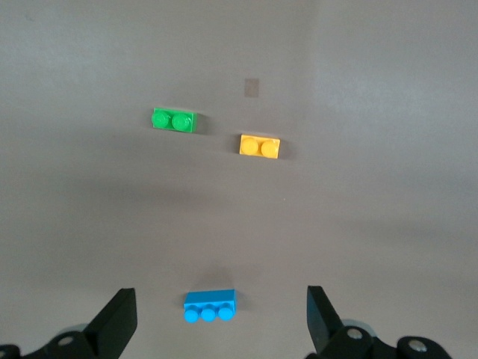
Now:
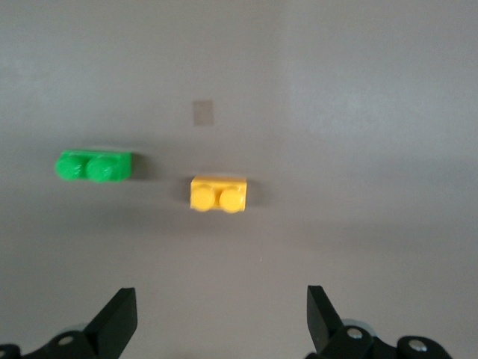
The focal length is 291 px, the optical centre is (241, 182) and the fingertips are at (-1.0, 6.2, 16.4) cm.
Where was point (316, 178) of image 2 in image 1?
[330, 140]
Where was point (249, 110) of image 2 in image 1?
[285, 88]
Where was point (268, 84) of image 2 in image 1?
[300, 69]
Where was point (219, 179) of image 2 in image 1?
[260, 136]
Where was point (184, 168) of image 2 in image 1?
[235, 127]
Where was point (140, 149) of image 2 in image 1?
[205, 111]
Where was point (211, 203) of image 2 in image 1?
[255, 150]
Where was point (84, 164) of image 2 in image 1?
[171, 117]
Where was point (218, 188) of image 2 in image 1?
[260, 140]
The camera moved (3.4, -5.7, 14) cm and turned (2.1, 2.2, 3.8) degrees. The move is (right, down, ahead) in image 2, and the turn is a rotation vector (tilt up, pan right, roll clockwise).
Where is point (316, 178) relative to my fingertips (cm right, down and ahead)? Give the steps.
In image 1: (330, 140)
Lens distortion: small
With the camera's turn undone = (330, 140) rotated by (-2.1, -2.2, -3.8) degrees = (315, 146)
Disparity in y = 146 - 178 = -32 px
Pixels from centre = 146 - 182 = -36 px
Depth = (focal length × move down - pixels from centre × move ahead) / disparity = (291 × (-5.7) - (-36) × 14) / (-32) = (-1658.7 - (-504)) / (-32) = -1154.7 / (-32) = 36.1 cm
Right of the camera = (x - centre x) × depth / focal length = (316 - 241) × 36.1 / 291 = 9.3 cm
Down from the camera = (y - centre y) × depth / focal length = (178 - 182) × 36.1 / 291 = -0.5 cm
Offset = (right, down, depth) - fingertips = (9.3, -0.5, 36.1) - (-1.0, 6.2, 16.4) = (10.3, -6.7, 19.7) cm
Between the fingers? no
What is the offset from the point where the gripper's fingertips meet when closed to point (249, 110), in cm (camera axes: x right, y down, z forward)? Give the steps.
In image 1: (285, 88)
Lens distortion: small
With the camera's turn undone = (285, 88) rotated by (-2.1, -2.2, -3.8) degrees = (267, 98)
Disparity in x = 267 - 249 = 18 px
Pixels from centre = 267 - 241 = 26 px
Depth = (focal length × move right - pixels from centre × move ahead) / disparity = (291 × 3.4 - 26 × 14) / 18 = (989.4 - 364) / 18 = 625.4 / 18 = 34.7 cm
Right of the camera = (x - centre x) × depth / focal length = (249 - 241) × 34.7 / 291 = 1.0 cm
Down from the camera = (y - centre y) × depth / focal length = (110 - 182) × 34.7 / 291 = -8.6 cm
Offset = (right, down, depth) - fingertips = (1.0, -8.6, 34.7) - (-1.0, 6.2, 16.4) = (2.0, -14.8, 18.3) cm
Between the fingers? no
